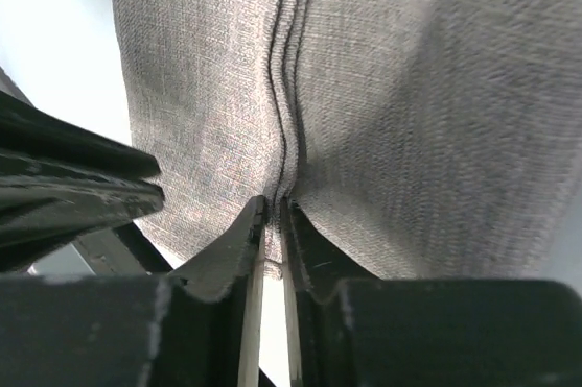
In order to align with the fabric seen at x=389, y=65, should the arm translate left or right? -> right
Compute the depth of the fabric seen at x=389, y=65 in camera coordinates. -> 10.9 cm
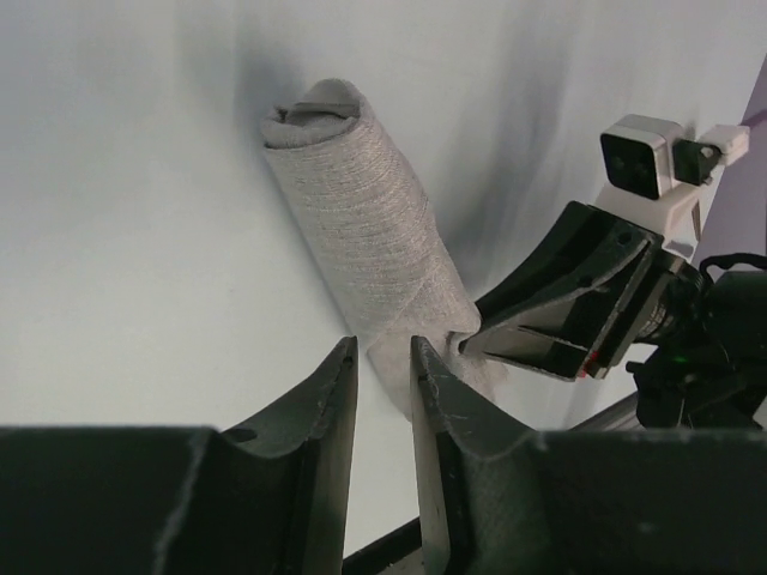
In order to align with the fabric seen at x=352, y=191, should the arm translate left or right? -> left
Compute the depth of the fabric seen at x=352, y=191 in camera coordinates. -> 20.0 cm
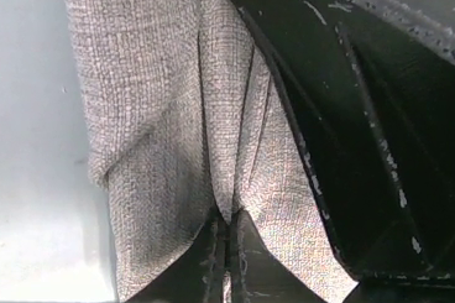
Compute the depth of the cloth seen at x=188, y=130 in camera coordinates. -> 12.0 cm
